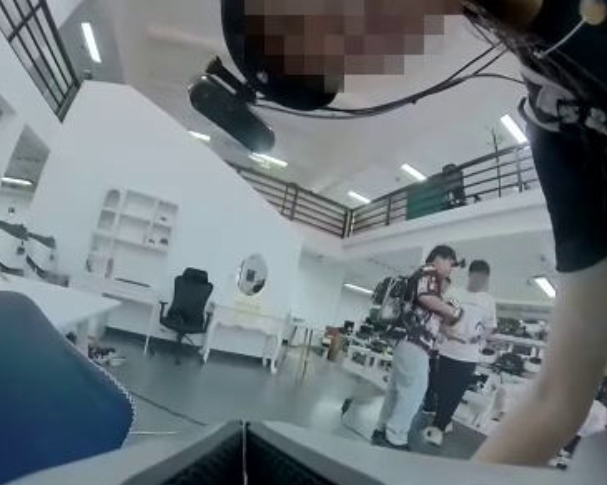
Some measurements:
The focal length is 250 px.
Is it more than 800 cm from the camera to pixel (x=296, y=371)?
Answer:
nope
